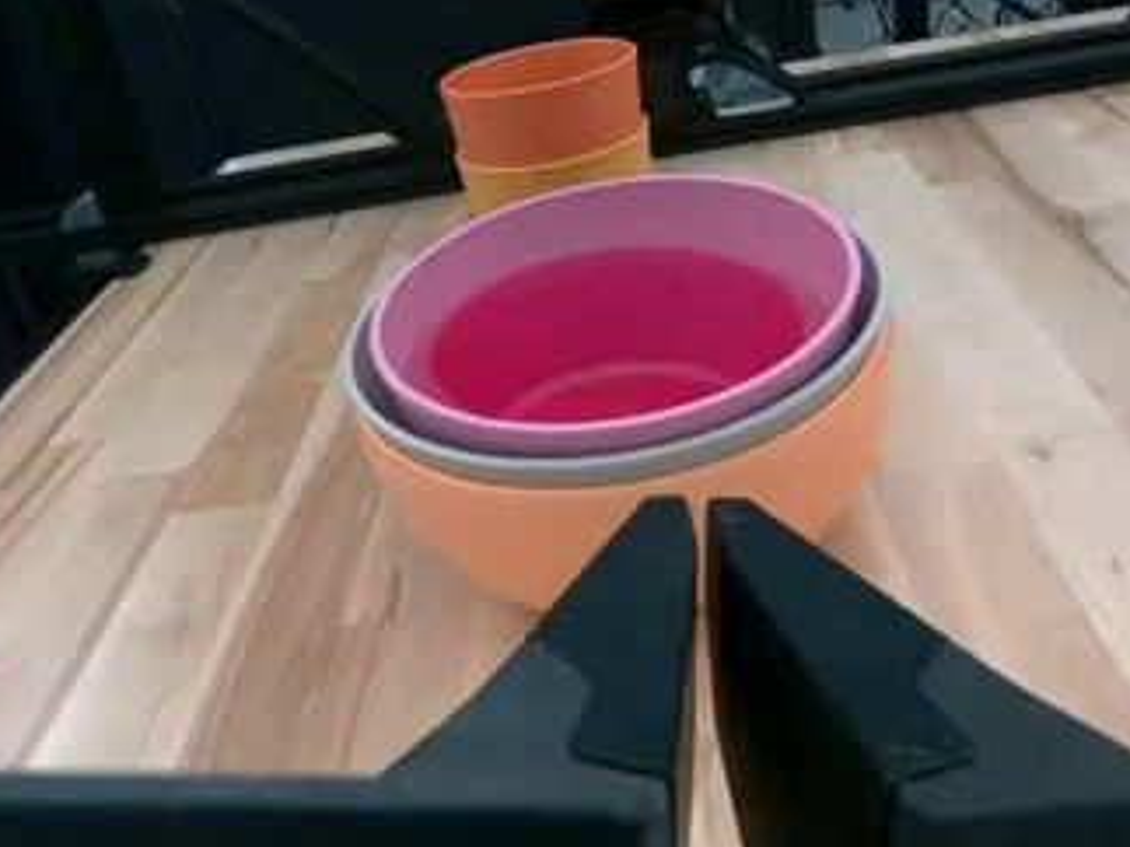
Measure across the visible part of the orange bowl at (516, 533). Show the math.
Physical span: about 13.7 cm
Opposite edges: (408, 522), (880, 439)
Span in the image = sqrt((880 - 408)^2 + (522 - 439)^2) = 479 px
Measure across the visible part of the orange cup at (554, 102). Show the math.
Physical span: about 7.5 cm
Opposite edges: (452, 119), (639, 88)
Span in the image = sqrt((639 - 452)^2 + (119 - 88)^2) = 190 px
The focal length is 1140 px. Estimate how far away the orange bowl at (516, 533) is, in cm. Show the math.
Distance from the camera = focal length * physical span / span in the image = 1140 * 13.7 / 479 = 32.6 cm
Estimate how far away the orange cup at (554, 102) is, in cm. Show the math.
Distance from the camera = focal length * physical span / span in the image = 1140 * 7.5 / 190 = 45.0 cm
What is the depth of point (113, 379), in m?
0.575
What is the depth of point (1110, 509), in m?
0.351
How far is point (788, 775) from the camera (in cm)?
7.7
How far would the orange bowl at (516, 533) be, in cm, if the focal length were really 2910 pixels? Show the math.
Distance from the camera = focal length * physical span / span in the image = 2910 * 13.7 / 479 = 83.2 cm
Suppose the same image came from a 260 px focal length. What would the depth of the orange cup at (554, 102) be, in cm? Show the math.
Distance from the camera = focal length * physical span / span in the image = 260 * 7.5 / 190 = 10.3 cm
